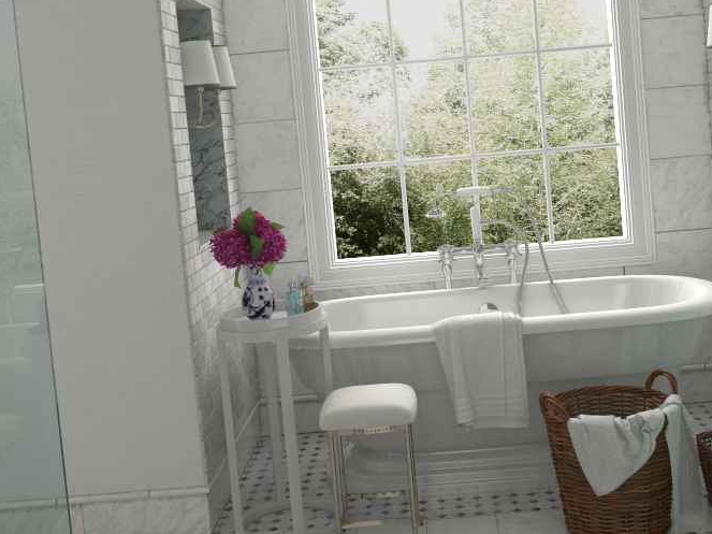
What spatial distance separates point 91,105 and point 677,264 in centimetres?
303

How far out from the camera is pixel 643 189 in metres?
4.89

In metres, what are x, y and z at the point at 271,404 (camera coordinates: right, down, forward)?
(-0.36, 0.58, 4.17)

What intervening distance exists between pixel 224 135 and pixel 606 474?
2.49 metres

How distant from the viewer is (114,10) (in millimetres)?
3749

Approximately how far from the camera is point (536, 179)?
996cm

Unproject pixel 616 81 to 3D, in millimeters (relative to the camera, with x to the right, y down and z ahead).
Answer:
(1357, -963, 4823)

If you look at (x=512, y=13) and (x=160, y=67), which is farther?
(x=512, y=13)

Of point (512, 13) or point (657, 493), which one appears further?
point (512, 13)

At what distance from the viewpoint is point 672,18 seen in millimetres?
4746

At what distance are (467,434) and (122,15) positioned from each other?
2268 mm

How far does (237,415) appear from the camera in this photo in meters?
4.67

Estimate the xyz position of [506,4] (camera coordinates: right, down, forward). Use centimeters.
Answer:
(157, -274, 969)

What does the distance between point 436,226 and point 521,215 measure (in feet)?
2.98

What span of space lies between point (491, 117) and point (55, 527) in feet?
25.8

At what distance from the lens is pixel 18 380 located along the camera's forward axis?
251 centimetres

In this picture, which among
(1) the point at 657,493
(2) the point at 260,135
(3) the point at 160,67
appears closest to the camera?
(1) the point at 657,493

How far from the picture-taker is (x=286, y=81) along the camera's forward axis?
4939 mm

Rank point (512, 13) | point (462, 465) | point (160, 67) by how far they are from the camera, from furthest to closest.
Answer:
point (512, 13) > point (462, 465) > point (160, 67)

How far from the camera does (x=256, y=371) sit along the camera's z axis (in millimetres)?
5174

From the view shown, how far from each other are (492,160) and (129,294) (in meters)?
6.60

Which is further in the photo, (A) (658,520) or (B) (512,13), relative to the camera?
(B) (512,13)

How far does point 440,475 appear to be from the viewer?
4.22m
